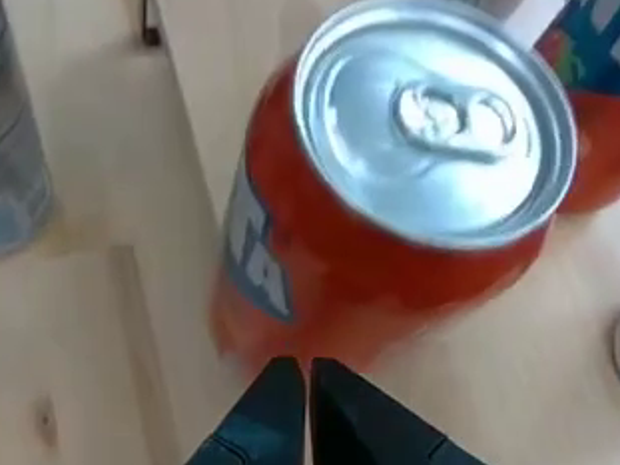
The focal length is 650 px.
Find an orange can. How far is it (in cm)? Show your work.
Pixel: (399, 186)
Edge pixels: (239, 157), (544, 236)
Apparent span = sqrt((544 - 239)^2 + (236 - 157)^2) = 315 px
True span ≈ 5.8 cm
Depth = focal length * true span / apparent span = 650 * 5.8 / 315 = 12.0 cm
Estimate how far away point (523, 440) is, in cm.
22.6
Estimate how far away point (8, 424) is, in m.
0.24
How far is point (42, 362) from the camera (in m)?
0.26
